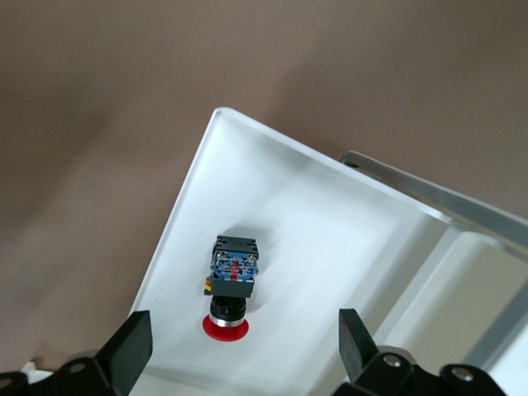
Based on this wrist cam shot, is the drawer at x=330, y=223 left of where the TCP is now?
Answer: No.
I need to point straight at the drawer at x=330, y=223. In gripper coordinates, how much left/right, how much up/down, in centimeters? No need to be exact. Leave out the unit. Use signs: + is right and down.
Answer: [7, -3]
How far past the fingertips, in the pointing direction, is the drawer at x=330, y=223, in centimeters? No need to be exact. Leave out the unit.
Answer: 11
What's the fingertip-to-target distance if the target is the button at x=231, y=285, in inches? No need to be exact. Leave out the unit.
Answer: 3
